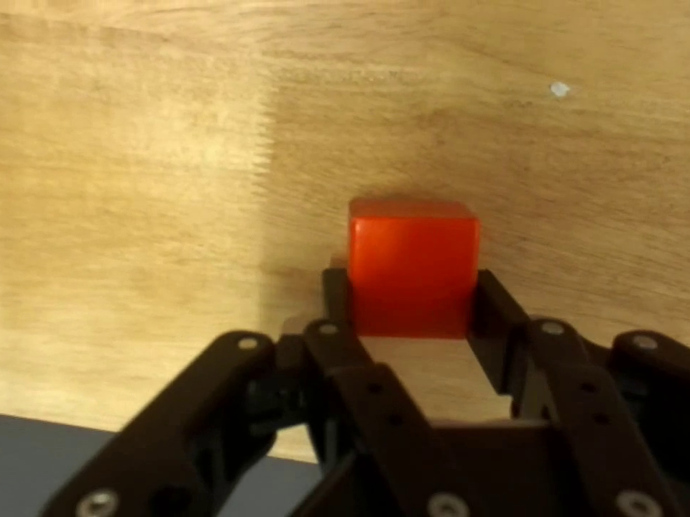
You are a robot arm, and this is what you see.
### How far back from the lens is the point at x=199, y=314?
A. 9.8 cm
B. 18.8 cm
B

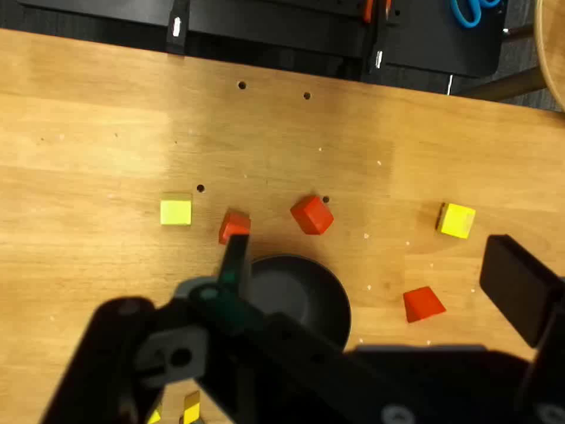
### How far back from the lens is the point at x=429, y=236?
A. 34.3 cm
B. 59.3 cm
B

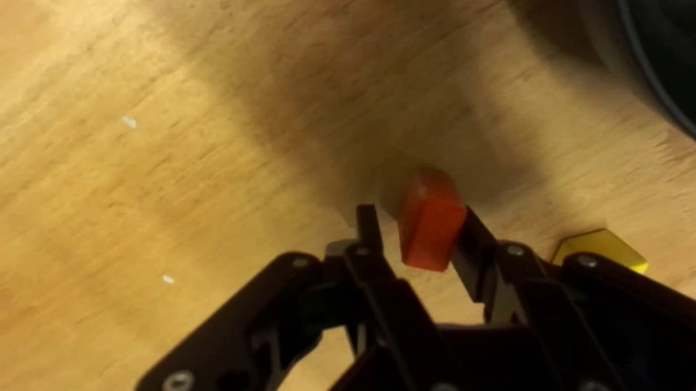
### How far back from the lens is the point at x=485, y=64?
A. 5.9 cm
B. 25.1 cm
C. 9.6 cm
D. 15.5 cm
D

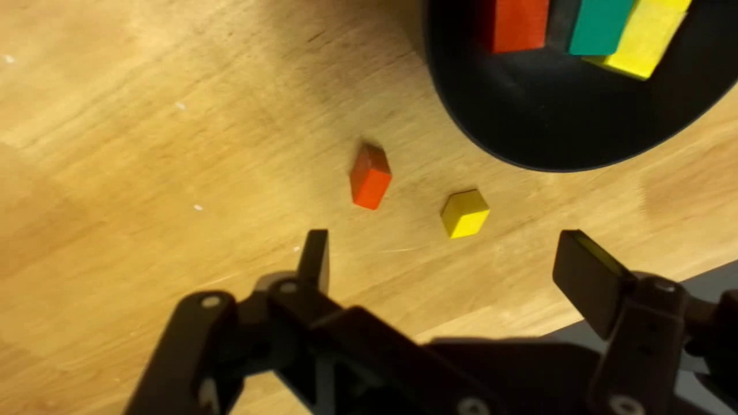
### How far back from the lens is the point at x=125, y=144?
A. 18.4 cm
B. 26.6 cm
B

